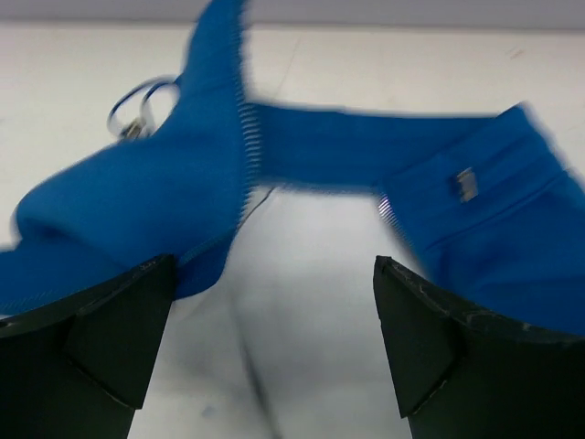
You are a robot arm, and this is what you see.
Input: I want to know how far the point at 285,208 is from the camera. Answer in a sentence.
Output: It's roughly 29.2cm from the lens.
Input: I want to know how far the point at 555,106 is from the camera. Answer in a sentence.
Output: It's roughly 32.5cm from the lens.
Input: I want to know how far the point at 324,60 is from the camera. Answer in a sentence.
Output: It's roughly 30.7cm from the lens.
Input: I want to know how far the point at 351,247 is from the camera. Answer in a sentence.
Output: It's roughly 29.4cm from the lens.
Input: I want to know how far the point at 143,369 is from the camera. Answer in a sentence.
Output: It's roughly 11.8cm from the lens.
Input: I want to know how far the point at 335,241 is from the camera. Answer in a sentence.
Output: It's roughly 29.3cm from the lens.
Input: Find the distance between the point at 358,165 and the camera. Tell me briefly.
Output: Maybe 29.4cm.
